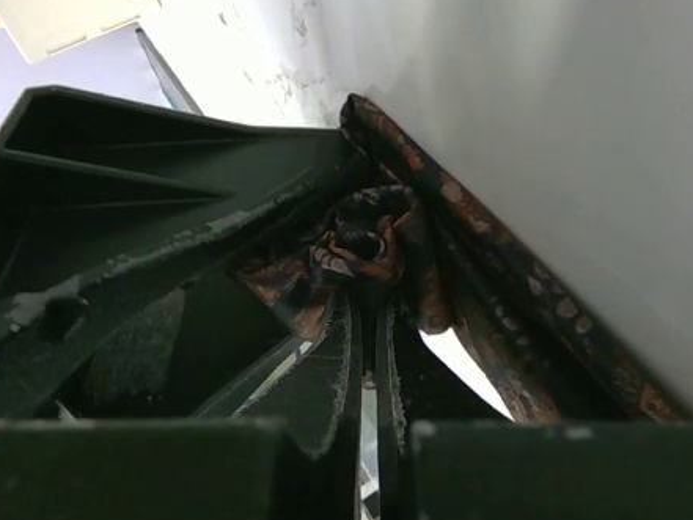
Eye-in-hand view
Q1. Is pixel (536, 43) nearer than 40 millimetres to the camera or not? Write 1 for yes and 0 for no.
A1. 0

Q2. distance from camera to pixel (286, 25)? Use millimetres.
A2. About 174 millimetres.

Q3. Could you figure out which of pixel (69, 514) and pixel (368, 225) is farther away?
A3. Pixel (368, 225).

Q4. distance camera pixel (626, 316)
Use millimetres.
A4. About 93 millimetres.

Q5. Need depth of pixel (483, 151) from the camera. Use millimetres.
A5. About 107 millimetres.

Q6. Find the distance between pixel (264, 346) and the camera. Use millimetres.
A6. About 166 millimetres.

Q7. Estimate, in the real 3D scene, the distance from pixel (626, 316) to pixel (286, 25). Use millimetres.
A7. About 127 millimetres.

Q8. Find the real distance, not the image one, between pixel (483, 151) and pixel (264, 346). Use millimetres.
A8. About 86 millimetres.

